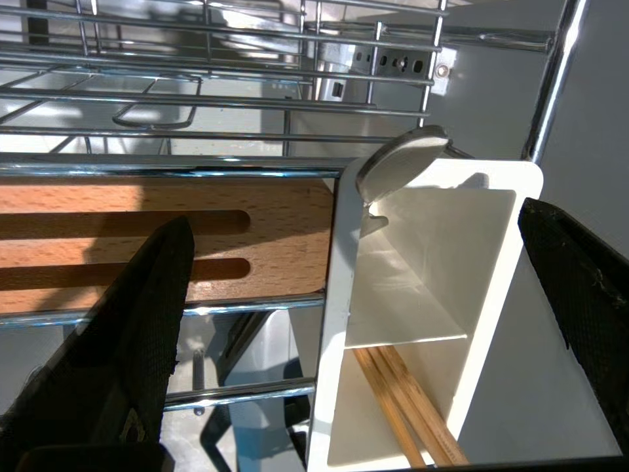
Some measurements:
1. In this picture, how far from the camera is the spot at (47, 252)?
134 millimeters.
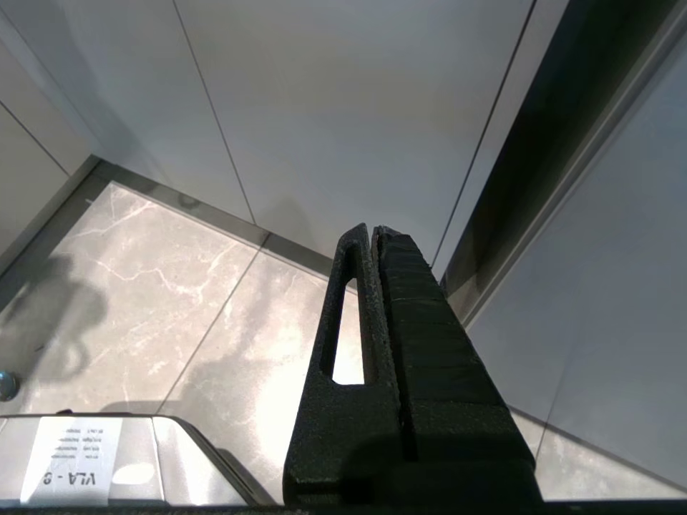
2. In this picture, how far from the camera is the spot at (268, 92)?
499 millimeters.
